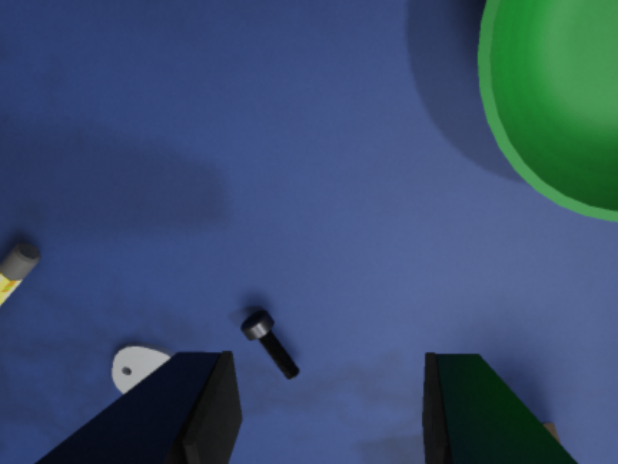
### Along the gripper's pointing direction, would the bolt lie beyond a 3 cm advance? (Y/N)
Y

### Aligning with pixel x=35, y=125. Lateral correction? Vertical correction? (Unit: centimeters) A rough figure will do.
Left 10 cm, up 2 cm

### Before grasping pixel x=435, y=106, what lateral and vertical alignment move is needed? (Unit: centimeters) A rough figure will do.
Right 2 cm, up 3 cm

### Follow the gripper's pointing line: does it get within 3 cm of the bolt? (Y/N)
N

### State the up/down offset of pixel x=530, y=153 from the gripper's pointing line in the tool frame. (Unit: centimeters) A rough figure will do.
Up 2 cm

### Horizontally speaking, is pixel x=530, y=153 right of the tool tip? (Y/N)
Y

